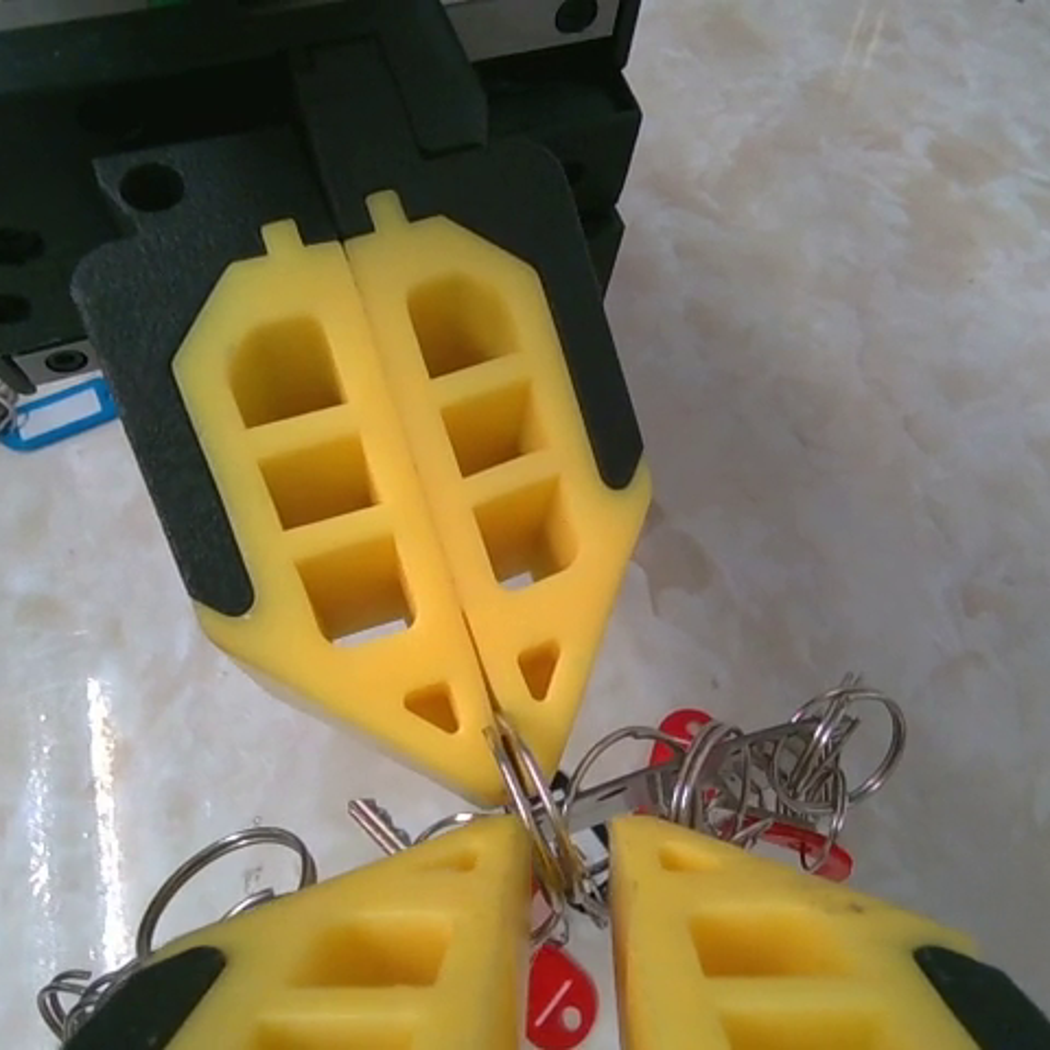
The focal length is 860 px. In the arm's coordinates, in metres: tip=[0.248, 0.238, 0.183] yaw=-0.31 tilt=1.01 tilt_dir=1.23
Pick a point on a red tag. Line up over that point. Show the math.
Red tag: pixel (565, 1002)
Where the gripper would land: (573, 864)
Offset right in the picture ≈ 0.006 m
Offset up in the picture ≈ -0.004 m
Picture right, in the arm's axes = (cos(yaw), sin(yaw)) = (cos(-0.31), sin(-0.31)) = (0.952, -0.305)
Picture up, in the arm's axes = (-sin(yaw), cos(yaw)) = (0.305, 0.952)
Move = offset right * picture right + offset up * picture up = 0.006 * (0.952, -0.305) + (-0.004) * (0.305, 0.952) = (0.004, -0.006) m
Goal = tip + move = (0.248, 0.238) + (0.004, -0.006) = (0.252, 0.232) m
Distance to move = sqrt(0.004^2 + (-0.006)^2) = 0.007 m
Lined up before moving (within 0.02 m)? 0.007 < 0.02, so yes
